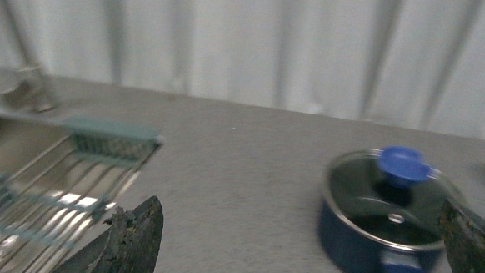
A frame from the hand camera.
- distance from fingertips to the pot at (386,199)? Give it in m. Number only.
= 0.33
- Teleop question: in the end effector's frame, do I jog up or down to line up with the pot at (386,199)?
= down
